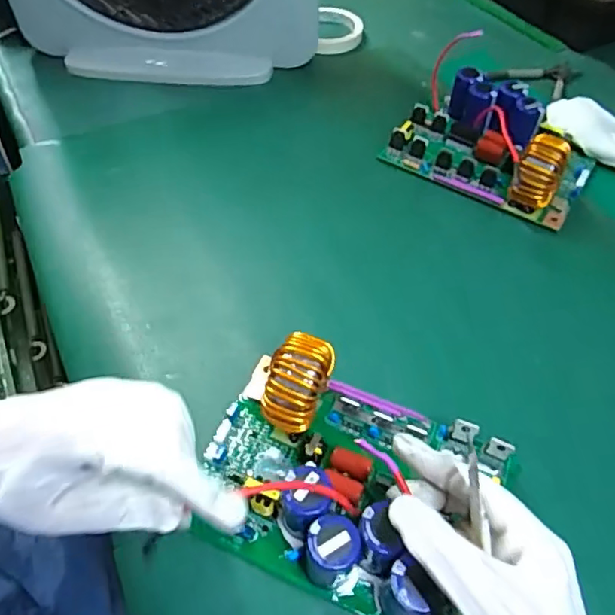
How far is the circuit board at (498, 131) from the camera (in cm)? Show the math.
Endpoints: (416, 103), (591, 175)
Actual span ≈ 19.5 cm
Span in pixels = √((591 - 416)² + (175 - 103)²) = 189 px
Focal length ≈ 570 px
Depth = focal length · actual span / span in pixels = 570 · 19.5 / 189 = 58.8 cm
